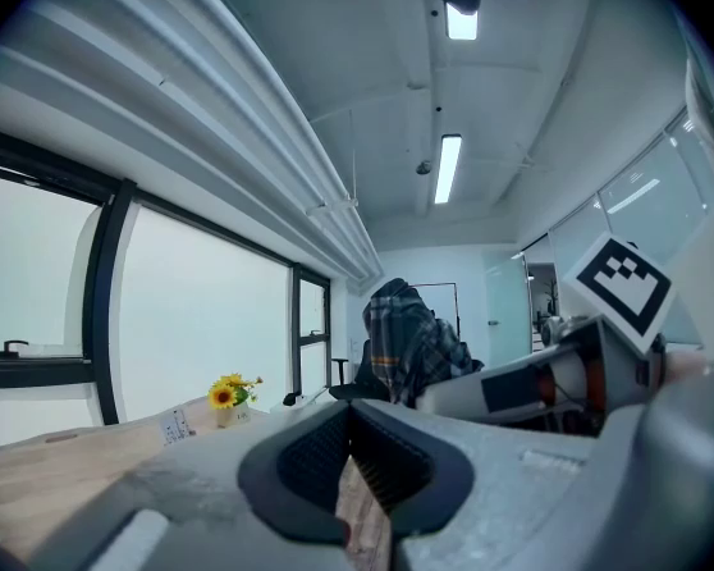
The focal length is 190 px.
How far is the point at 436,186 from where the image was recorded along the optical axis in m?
2.351

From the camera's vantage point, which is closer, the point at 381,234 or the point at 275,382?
the point at 275,382

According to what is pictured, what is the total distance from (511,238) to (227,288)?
4473 millimetres

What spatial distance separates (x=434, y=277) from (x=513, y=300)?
1520 mm

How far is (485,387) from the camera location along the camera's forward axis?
9.3 centimetres

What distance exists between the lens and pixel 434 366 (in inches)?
5.16

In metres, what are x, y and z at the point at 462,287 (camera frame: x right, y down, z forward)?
(1.854, 0.015, 3.198)

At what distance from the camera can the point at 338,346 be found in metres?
2.701

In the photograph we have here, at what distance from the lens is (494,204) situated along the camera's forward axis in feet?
11.023

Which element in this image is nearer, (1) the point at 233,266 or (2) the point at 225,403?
(2) the point at 225,403

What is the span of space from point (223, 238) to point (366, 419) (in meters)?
1.569

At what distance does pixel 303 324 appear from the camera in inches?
88.04

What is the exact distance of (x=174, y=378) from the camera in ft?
2.518

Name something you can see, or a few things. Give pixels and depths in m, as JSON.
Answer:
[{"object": "plaid shirt", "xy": [413, 342], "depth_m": 0.144}]

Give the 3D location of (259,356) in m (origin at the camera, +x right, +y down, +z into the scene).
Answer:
(-0.846, 0.612, 1.478)

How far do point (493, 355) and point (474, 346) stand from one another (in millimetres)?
395

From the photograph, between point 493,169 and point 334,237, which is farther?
point 493,169

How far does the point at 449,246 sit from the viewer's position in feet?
11.199
